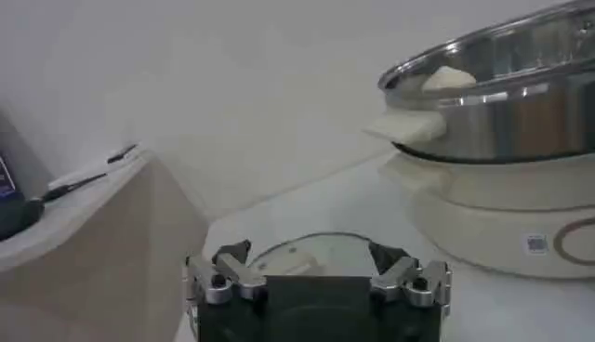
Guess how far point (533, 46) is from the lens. It's about 0.419m away.
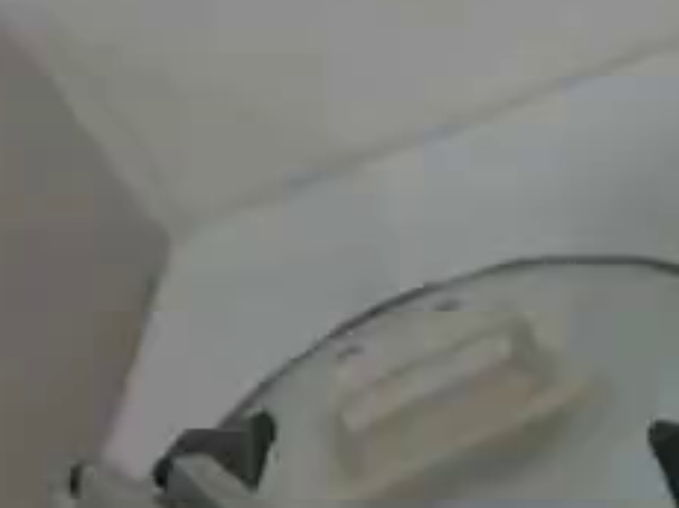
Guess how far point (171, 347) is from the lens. It's about 0.589m away.
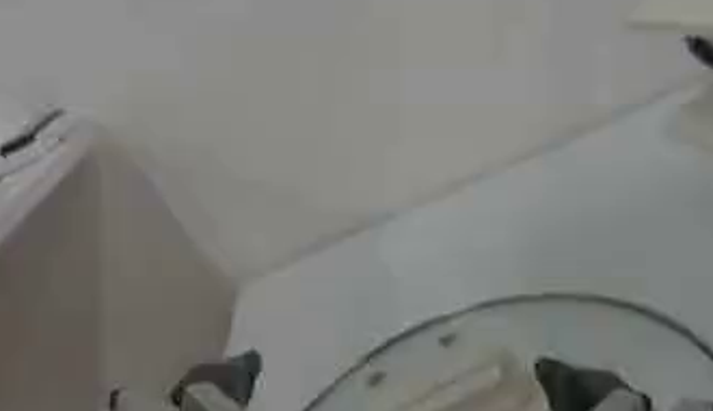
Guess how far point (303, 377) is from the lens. It's about 0.540m away.
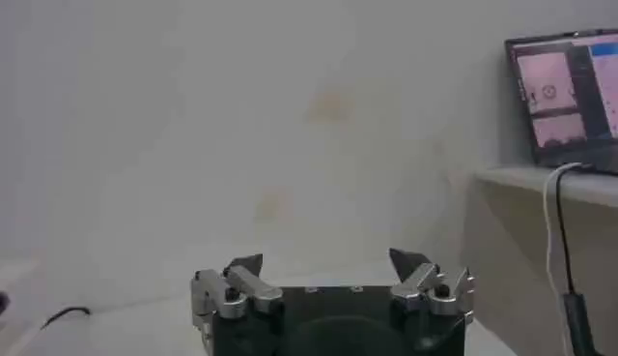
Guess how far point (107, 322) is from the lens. It's about 0.546m away.
